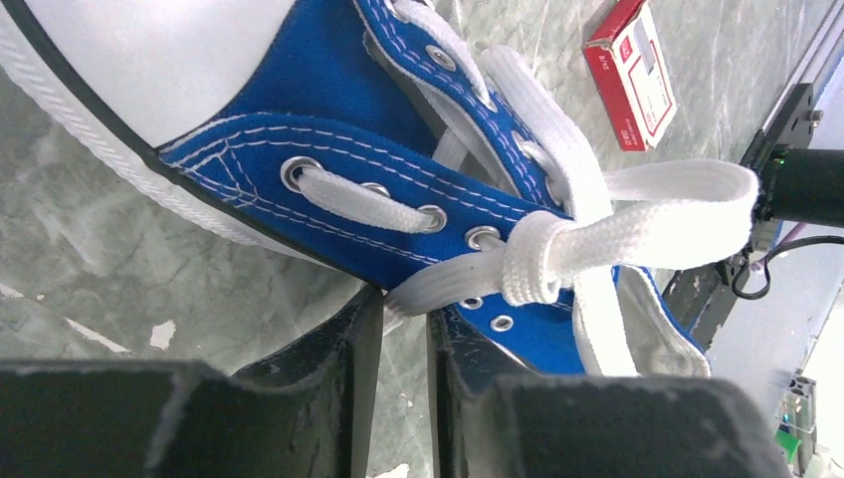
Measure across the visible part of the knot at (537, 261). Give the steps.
Physical span ≈ 2.1 cm
Edges: (533, 302), (543, 211)
Apparent span = sqrt((543 - 533)^2 + (302 - 211)^2) = 92 px
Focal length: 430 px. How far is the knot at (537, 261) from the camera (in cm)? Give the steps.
Depth = focal length * physical span / apparent span = 430 * 2.1 / 92 = 9.8 cm
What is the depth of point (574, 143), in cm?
11.4
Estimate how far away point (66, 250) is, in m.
0.108
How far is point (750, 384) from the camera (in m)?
0.513
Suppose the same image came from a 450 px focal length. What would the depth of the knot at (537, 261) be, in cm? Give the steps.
Depth = focal length * physical span / apparent span = 450 * 2.1 / 92 = 10.3 cm
